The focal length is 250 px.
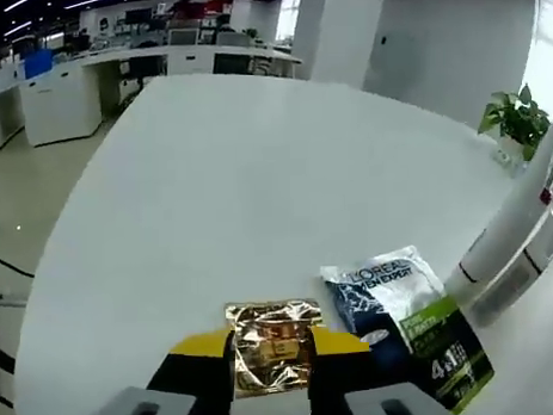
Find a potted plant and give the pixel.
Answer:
(517, 116)

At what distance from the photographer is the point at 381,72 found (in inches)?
107.28

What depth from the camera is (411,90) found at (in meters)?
2.371

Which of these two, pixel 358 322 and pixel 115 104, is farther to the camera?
pixel 115 104

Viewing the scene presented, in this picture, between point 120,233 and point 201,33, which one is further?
point 201,33

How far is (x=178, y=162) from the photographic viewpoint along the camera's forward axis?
0.945 feet

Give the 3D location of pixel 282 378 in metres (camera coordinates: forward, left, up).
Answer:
(0.120, -0.004, -0.098)

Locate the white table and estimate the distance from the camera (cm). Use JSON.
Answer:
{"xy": [231, 175], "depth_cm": 28.0}

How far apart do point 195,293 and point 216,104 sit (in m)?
0.435

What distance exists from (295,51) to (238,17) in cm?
279.3

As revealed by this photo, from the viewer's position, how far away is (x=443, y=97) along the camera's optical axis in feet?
6.532

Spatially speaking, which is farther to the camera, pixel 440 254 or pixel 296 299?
pixel 440 254

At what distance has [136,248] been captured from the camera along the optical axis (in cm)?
17.9

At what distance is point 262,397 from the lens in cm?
11.2

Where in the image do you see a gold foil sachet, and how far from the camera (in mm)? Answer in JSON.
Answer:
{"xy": [274, 330], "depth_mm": 144}

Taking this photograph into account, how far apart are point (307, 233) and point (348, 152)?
0.700 ft

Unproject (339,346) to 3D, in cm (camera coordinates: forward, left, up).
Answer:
(8.1, -2.4, -5.1)

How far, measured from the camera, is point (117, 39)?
10.105ft

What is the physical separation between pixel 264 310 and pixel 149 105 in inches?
19.34

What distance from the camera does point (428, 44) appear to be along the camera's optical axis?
1.975m
